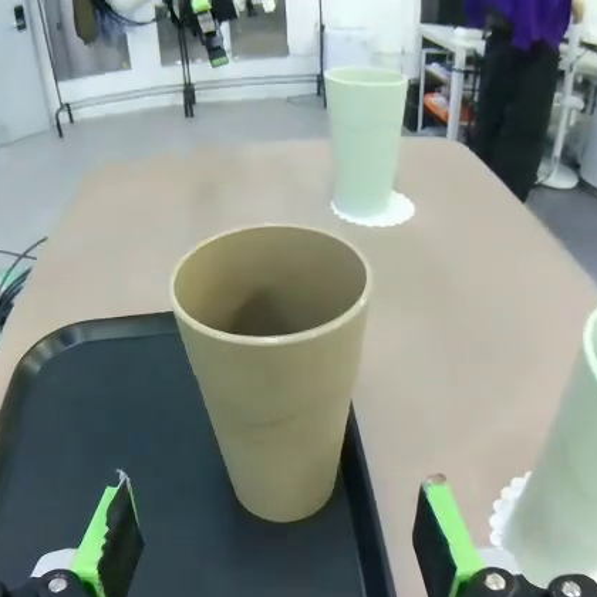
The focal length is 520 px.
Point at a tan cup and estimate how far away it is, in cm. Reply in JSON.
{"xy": [272, 368], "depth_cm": 19.1}
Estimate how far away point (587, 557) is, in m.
0.213
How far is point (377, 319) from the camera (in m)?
0.432
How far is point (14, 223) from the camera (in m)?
2.433
